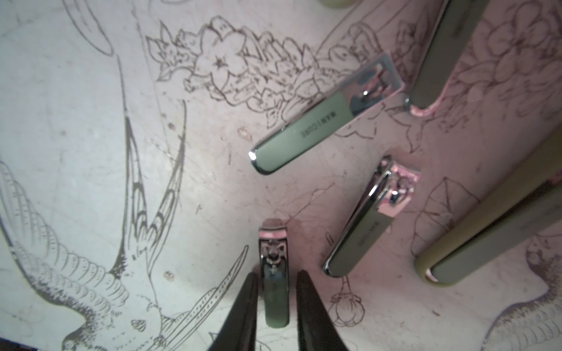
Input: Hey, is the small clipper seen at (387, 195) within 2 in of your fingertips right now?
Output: No
